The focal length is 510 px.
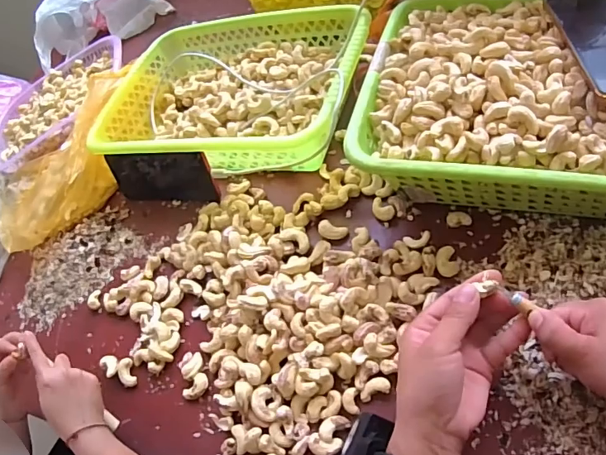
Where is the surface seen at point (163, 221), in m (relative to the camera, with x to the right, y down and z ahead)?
(-0.170, -0.009, 0.601)

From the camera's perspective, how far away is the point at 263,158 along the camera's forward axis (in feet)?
1.81

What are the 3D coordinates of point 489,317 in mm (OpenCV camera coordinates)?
(137, 66, 354)

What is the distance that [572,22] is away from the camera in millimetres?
511

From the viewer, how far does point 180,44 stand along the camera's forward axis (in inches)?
27.80

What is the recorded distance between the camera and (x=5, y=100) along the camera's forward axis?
0.87m

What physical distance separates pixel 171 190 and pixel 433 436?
458 mm

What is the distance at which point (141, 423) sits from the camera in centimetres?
46.1

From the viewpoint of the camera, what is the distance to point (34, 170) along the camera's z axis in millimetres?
686

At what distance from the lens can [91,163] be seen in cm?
62.3

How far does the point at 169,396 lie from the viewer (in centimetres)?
46.1

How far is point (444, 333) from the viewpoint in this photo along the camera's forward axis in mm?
316

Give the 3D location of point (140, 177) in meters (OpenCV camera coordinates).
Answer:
(-0.229, -0.072, 0.687)
